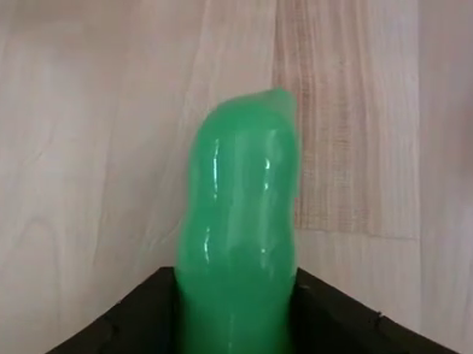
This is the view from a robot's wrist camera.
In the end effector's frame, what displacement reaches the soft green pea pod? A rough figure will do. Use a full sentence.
For the tool tip to get to the soft green pea pod, move it 0 inches right, 1 inch up and 1 inch back.
